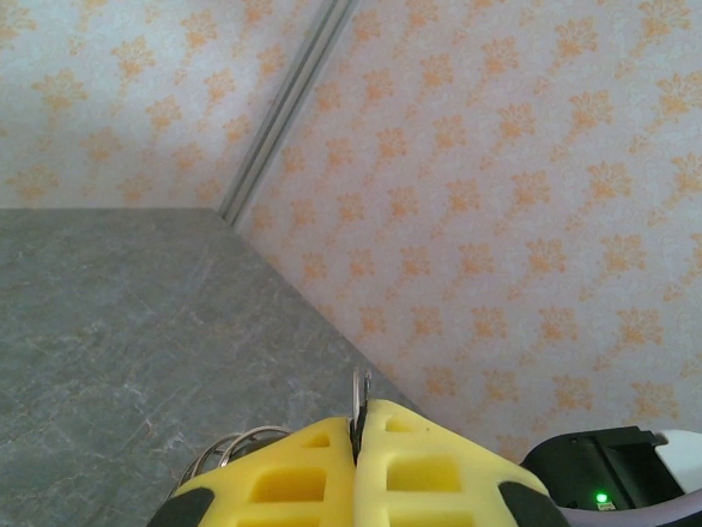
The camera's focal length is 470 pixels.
Need to know if the spot at pixel [393, 62] is further from the camera than the spot at pixel [669, 453]. (Y/N) Answer: Y
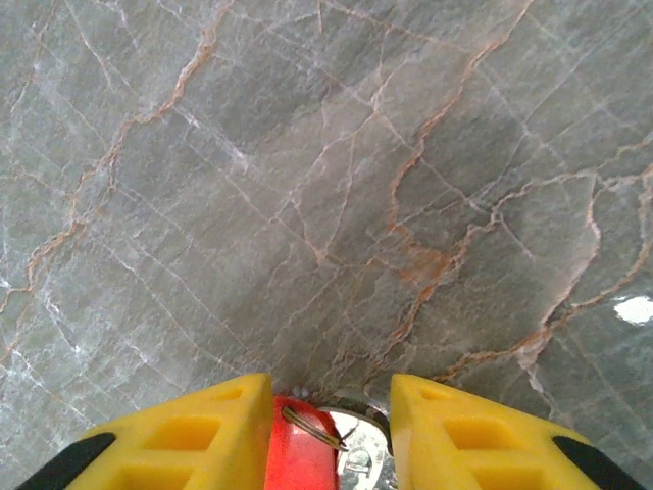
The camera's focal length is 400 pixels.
Need to know if the spot at pixel [490, 427] is further from the camera than the key located at [301, 449]. (Y/N) Answer: N
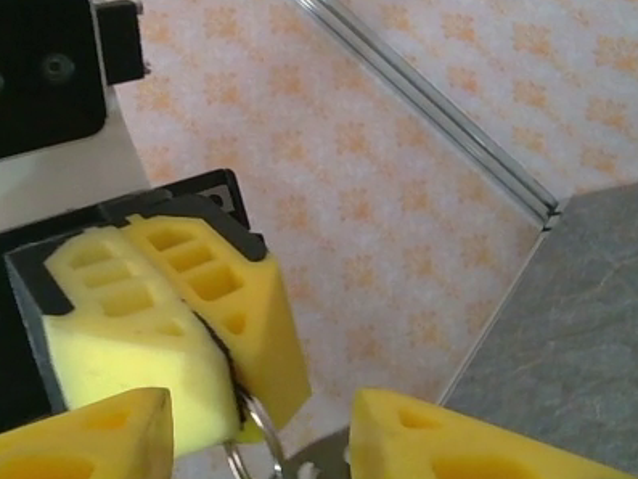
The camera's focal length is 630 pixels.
Need to know if the spot at pixel [526, 356] is further from the camera than the spot at pixel [98, 458]. (Y/N) Answer: Y
